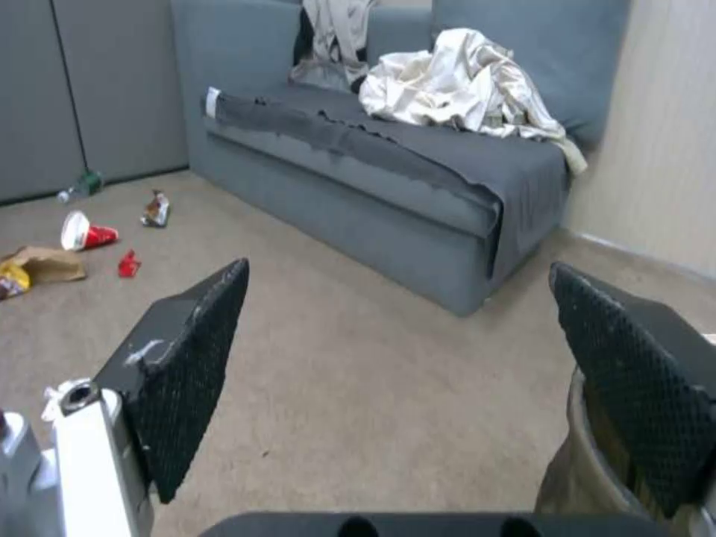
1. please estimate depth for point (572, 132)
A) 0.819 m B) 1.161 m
B
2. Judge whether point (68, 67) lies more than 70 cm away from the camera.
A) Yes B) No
A
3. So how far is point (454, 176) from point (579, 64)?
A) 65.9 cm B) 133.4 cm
A
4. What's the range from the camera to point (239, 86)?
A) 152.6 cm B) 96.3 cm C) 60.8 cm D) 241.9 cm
A
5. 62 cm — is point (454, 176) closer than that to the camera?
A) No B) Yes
A
